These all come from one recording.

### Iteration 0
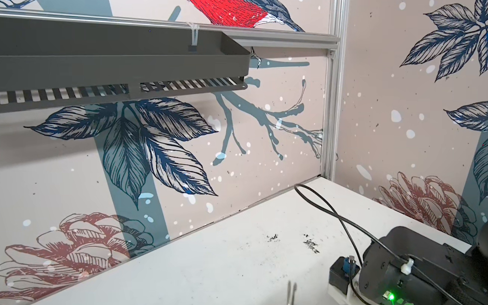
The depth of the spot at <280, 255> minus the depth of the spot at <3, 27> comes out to 13 centimeters.
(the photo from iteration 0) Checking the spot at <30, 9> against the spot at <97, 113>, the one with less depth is the spot at <30, 9>.
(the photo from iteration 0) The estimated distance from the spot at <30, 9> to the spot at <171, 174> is 33 centimeters.

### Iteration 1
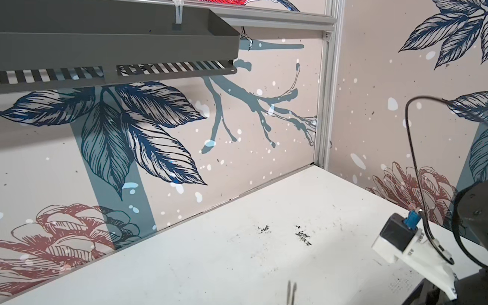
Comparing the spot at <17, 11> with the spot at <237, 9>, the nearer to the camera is the spot at <17, 11>.
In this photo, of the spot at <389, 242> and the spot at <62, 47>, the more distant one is the spot at <62, 47>.
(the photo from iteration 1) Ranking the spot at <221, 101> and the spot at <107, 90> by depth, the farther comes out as the spot at <221, 101>.

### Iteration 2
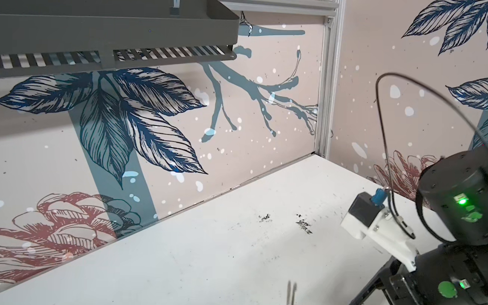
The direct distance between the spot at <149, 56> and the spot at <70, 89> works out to 19 centimeters.
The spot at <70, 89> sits 49 centimeters from the camera.
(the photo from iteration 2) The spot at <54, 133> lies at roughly 49 centimeters from the camera.
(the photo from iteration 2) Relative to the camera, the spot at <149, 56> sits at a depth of 39 centimeters.
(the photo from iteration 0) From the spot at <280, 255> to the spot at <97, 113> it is 44 centimeters.
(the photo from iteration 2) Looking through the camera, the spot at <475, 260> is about 19 centimeters away.
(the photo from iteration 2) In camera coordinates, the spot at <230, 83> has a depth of 65 centimeters.
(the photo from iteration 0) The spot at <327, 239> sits 56 centimeters from the camera.
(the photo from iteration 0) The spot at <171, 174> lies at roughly 62 centimeters from the camera.
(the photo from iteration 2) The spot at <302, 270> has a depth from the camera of 44 centimeters.
